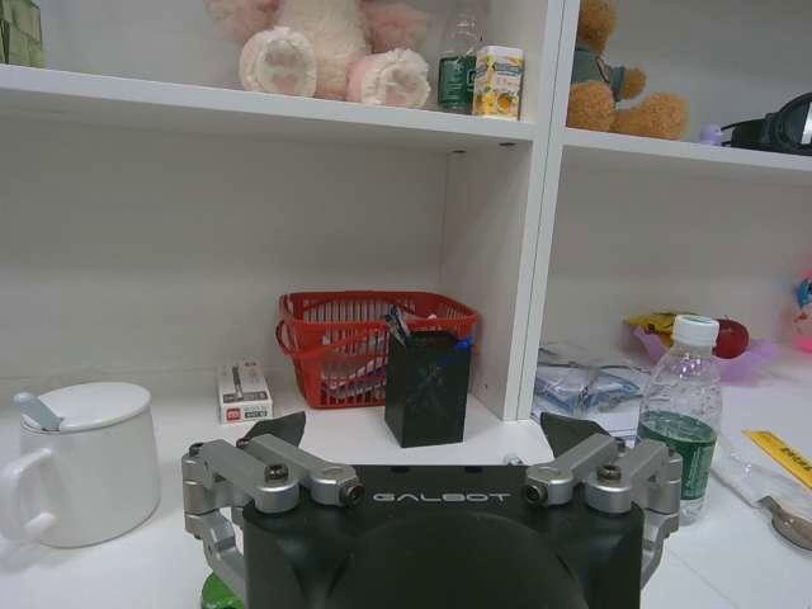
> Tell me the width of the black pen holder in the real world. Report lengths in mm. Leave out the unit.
90
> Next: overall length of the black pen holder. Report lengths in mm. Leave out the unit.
129
